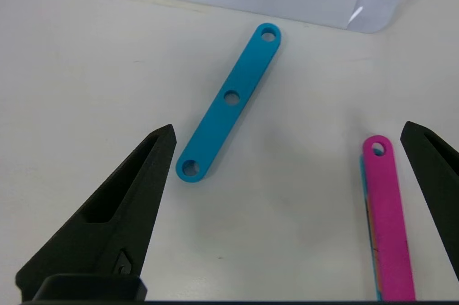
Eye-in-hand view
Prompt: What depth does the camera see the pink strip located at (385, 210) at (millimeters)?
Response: 186 millimeters

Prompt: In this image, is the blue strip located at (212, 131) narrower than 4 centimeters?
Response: yep

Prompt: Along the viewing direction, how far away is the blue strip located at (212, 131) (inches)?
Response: 7.3 inches

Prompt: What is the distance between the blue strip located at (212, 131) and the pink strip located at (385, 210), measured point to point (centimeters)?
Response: 12.0 centimeters

